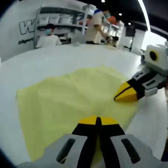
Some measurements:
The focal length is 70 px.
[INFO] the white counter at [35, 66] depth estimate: 30 cm
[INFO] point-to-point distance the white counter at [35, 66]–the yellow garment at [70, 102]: 28 cm
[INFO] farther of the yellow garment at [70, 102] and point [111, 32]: Point [111, 32]
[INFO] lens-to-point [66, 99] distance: 16 cm
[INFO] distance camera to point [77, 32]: 248 cm
